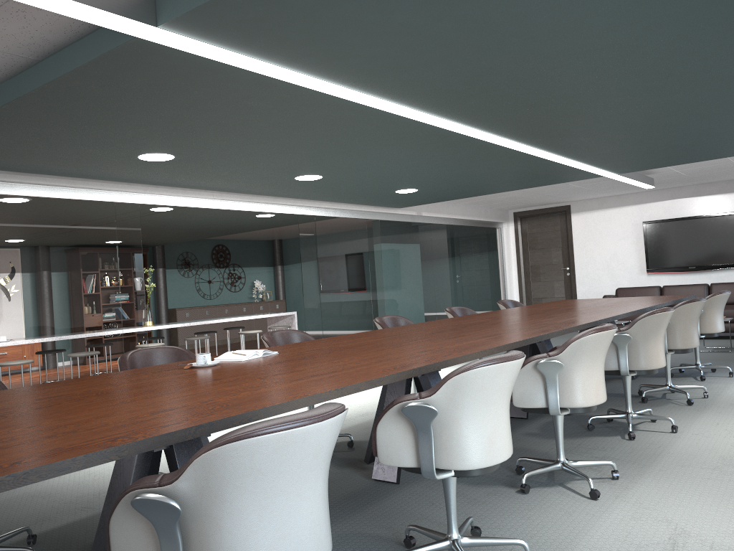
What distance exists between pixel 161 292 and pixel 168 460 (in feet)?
34.8

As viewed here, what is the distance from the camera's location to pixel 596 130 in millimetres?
4624

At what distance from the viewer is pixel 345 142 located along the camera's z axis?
4.47m

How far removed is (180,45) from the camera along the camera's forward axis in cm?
252

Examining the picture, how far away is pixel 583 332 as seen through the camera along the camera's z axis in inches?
113

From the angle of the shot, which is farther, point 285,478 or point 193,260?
point 193,260

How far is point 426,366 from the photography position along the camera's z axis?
93.8 inches

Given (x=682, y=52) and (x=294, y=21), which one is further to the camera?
(x=682, y=52)

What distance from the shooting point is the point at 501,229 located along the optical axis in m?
11.3

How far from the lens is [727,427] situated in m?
3.90

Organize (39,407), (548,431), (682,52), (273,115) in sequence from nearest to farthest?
(39,407)
(682,52)
(273,115)
(548,431)

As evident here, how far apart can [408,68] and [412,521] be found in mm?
2055

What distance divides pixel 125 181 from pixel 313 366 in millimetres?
3567

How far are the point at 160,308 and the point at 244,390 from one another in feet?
35.4

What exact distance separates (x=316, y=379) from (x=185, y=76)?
161 cm

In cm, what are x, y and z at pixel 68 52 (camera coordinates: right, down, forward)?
(-130, -97, 277)

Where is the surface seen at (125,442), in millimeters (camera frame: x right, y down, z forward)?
(-539, 372, 1419)

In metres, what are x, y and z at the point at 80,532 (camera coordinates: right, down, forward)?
(-1.29, 1.15, 2.85)

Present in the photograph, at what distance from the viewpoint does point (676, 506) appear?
2691 millimetres

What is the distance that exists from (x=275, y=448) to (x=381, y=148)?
3.72 meters

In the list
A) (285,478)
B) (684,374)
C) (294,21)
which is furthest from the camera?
(684,374)

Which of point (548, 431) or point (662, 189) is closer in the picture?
point (548, 431)

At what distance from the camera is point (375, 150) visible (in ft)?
15.8
